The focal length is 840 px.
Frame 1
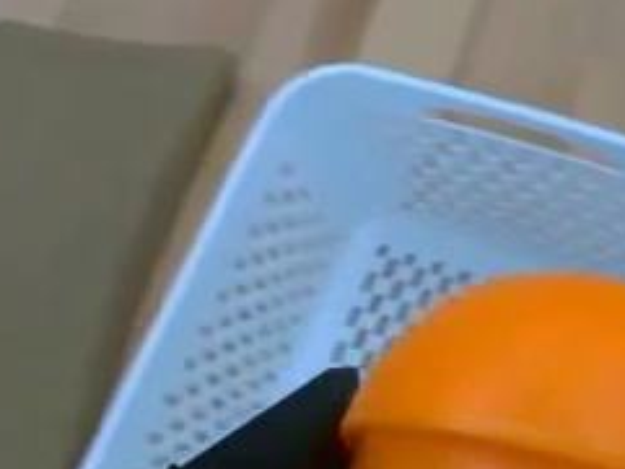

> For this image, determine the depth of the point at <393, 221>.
30.9 cm
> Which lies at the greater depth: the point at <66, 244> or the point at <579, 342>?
the point at <66, 244>
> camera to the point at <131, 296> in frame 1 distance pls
33.5 cm
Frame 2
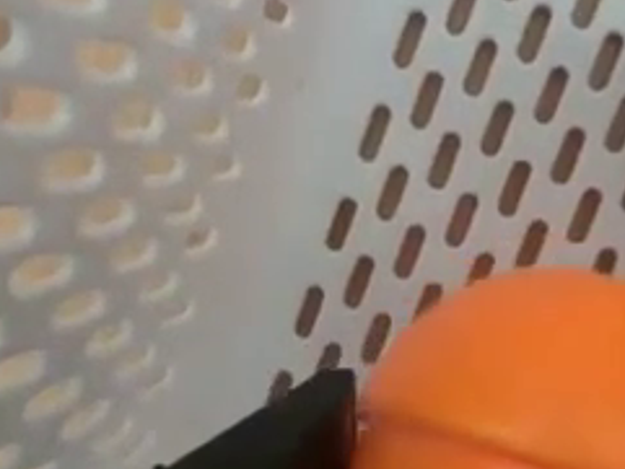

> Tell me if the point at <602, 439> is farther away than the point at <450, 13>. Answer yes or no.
no
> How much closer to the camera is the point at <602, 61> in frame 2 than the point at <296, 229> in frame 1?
17.5 cm
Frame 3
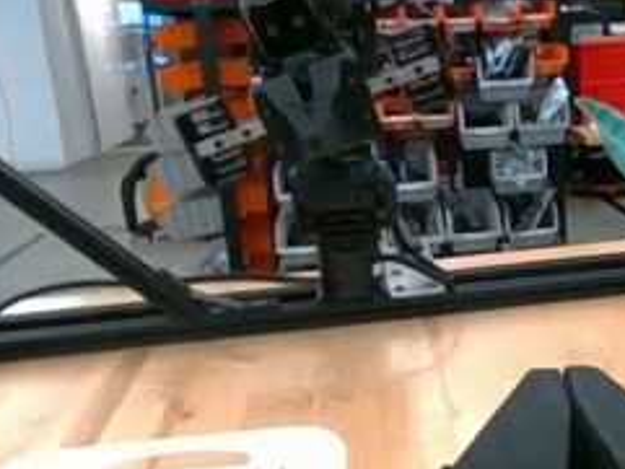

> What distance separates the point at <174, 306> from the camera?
72.5 cm
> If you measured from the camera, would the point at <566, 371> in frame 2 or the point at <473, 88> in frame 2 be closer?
the point at <566, 371> in frame 2
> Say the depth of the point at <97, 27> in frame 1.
40.0 cm
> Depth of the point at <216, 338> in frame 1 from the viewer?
26.7 cm
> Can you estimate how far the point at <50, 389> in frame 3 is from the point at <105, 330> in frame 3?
7.9 cm
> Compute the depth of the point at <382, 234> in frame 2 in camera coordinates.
12.7 cm
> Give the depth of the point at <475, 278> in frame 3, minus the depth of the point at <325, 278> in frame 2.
61.5 cm
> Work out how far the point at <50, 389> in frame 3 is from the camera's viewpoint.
65.4 cm
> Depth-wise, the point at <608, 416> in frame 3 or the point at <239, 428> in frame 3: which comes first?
the point at <608, 416> in frame 3
